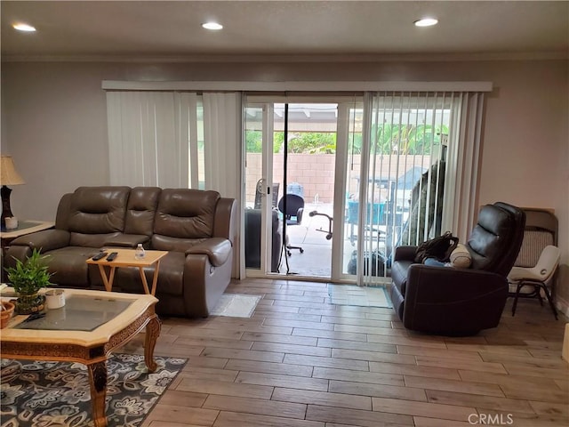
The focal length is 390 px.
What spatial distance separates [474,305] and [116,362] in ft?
8.38

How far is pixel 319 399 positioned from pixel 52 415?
142 cm

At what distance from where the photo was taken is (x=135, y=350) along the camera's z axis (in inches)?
108

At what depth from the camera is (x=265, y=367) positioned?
2.56 meters

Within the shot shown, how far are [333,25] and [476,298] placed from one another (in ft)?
7.60

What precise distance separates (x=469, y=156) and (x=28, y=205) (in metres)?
4.90

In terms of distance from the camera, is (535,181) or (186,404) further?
(535,181)

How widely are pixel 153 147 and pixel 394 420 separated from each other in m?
3.47

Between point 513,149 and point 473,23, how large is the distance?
1497mm

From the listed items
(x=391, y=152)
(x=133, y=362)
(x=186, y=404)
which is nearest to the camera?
(x=186, y=404)

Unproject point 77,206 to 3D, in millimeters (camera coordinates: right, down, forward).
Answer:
(-2066, -67, 3928)

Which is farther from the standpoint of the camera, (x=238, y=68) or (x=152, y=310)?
(x=238, y=68)

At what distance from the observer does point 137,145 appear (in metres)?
4.26

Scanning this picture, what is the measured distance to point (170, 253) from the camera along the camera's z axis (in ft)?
11.5

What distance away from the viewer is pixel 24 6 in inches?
109

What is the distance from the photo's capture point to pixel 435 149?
3869 millimetres

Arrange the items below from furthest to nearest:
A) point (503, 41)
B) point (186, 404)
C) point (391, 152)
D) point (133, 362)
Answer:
1. point (391, 152)
2. point (503, 41)
3. point (133, 362)
4. point (186, 404)

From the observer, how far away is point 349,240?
427cm

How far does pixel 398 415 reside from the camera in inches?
82.9

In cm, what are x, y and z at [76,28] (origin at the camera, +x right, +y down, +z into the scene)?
(-172, -153, 323)

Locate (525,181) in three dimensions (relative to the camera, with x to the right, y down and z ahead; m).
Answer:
(2.37, -0.32, 3.86)

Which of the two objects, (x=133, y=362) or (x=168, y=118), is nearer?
(x=133, y=362)

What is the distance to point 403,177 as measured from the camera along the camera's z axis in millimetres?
3957
